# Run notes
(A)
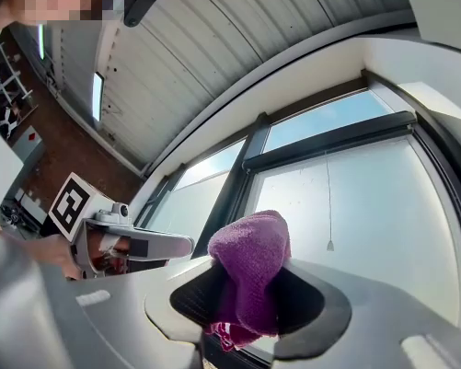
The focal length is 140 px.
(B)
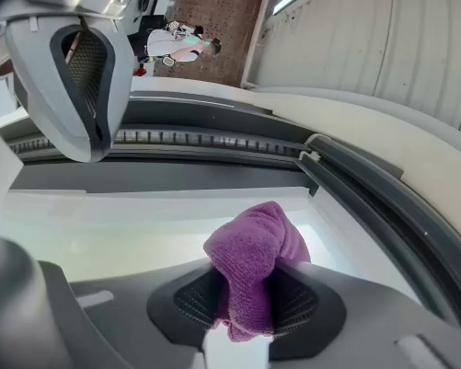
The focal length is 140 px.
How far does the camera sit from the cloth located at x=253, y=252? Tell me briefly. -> It's about 0.08 m away.
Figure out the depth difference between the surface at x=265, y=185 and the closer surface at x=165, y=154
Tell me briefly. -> Around 0.05 m deeper.
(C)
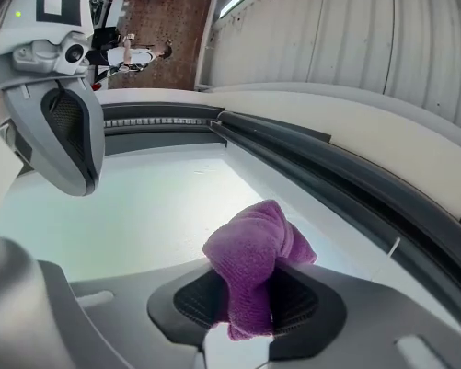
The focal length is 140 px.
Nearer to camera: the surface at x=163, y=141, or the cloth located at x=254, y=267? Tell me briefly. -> It's the cloth located at x=254, y=267.
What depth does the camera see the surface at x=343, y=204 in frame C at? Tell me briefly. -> About 0.10 m.
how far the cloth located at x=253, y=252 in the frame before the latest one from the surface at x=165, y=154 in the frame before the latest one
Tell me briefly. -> I'd say 0.14 m.
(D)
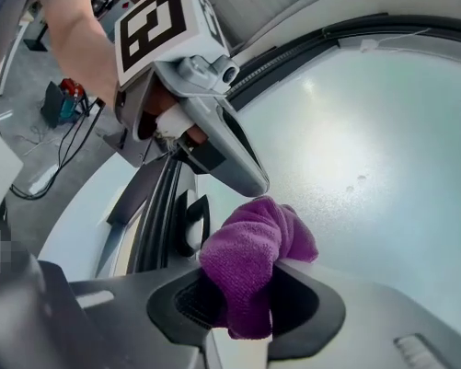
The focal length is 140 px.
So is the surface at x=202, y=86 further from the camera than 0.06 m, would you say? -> yes
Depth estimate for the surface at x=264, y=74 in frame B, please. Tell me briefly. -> It's about 2.44 m away.
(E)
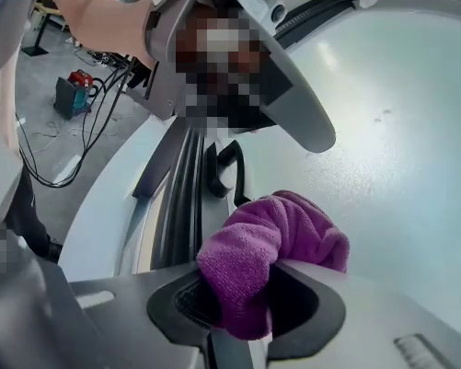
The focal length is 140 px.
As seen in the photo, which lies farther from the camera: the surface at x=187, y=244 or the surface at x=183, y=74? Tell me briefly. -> The surface at x=187, y=244 is further.
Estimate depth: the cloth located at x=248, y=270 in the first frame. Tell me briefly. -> Estimated at 0.07 m.
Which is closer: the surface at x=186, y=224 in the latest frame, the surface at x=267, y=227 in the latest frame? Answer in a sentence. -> The surface at x=267, y=227 in the latest frame is in front.
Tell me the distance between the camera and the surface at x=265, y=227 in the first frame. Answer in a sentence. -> The camera is 0.09 m from the surface at x=265, y=227 in the first frame.
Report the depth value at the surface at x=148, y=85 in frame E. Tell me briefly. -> About 0.09 m from the camera.
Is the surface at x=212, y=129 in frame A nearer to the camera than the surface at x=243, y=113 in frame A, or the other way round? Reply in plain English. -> The surface at x=243, y=113 in frame A, by the look of it.
